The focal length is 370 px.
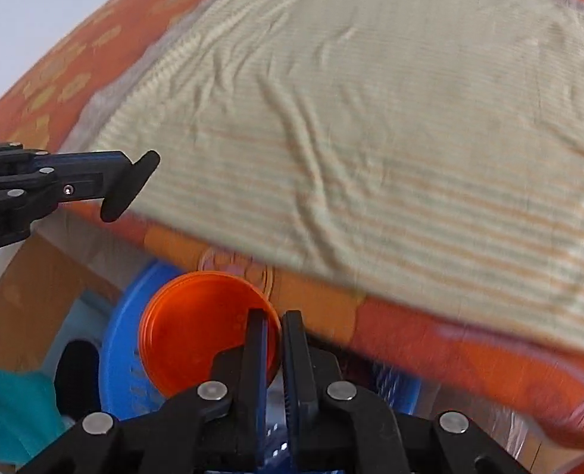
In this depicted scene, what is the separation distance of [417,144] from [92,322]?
1.966 ft

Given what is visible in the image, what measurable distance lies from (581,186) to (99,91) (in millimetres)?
500

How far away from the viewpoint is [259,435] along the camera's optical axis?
0.071 metres

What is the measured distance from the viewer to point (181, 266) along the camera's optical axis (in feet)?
0.784

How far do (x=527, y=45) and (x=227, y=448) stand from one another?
1.335ft

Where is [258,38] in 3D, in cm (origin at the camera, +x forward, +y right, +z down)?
(35.5, -3.4, -21.6)

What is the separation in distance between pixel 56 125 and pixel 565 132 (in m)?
0.567

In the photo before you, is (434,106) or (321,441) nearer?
(321,441)

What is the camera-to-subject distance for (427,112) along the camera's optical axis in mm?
252

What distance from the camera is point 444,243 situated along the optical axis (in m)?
0.203

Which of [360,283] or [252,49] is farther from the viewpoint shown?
[252,49]

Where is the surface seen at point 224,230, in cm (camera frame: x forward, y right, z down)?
(24.0, -4.5, -0.4)

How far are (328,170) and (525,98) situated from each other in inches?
7.30

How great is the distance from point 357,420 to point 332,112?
9.52 inches

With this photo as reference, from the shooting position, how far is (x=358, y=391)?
0.265ft

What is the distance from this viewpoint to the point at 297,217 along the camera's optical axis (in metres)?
0.232

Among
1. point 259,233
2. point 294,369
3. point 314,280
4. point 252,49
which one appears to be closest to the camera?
point 294,369

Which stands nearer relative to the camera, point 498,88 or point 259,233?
point 259,233

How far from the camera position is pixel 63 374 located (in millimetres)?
468

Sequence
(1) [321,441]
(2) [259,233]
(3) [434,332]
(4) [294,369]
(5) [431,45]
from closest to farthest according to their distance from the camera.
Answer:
(1) [321,441] < (4) [294,369] < (3) [434,332] < (2) [259,233] < (5) [431,45]

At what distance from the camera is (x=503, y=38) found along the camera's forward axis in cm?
28.8

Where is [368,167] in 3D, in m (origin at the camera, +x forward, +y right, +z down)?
(0.238, 0.052, -0.046)

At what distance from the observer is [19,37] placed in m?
0.596
